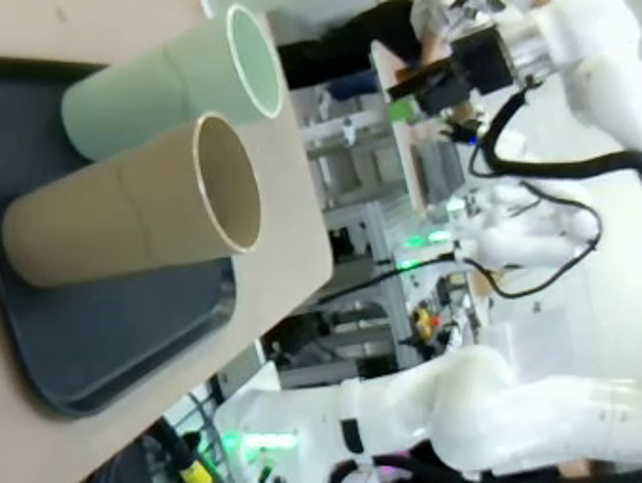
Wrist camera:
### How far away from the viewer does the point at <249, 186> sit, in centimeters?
Around 44.3 centimeters

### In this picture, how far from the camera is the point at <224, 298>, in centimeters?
Around 70.1 centimeters

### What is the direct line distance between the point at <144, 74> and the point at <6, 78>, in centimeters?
Around 10.2 centimeters

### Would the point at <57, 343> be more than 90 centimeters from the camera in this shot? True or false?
False

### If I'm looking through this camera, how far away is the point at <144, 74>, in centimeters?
Around 48.1 centimeters

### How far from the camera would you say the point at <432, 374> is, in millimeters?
Around 927 millimeters

